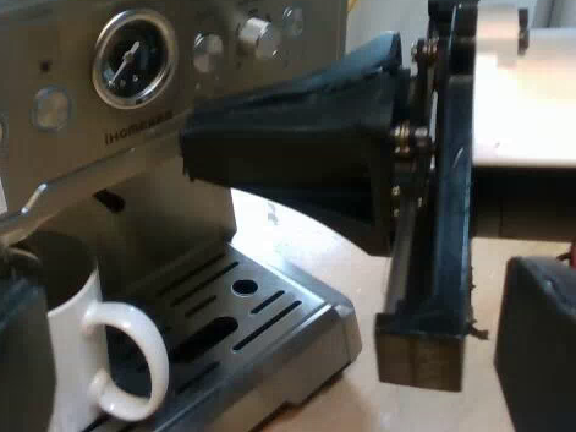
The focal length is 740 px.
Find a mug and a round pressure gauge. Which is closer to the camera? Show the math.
Mug: at (54, 260), depth ≈ 41.4 cm
Round pressure gauge: at (136, 58), depth ≈ 33.0 cm
Depths: 33.0 < 41.4
Closer: round pressure gauge
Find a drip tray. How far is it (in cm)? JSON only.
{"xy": [256, 333], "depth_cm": 49.2}
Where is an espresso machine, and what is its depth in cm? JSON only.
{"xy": [51, 6], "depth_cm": 28.6}
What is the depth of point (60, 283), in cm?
40.0
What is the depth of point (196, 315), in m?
0.51
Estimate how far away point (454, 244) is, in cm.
17.1
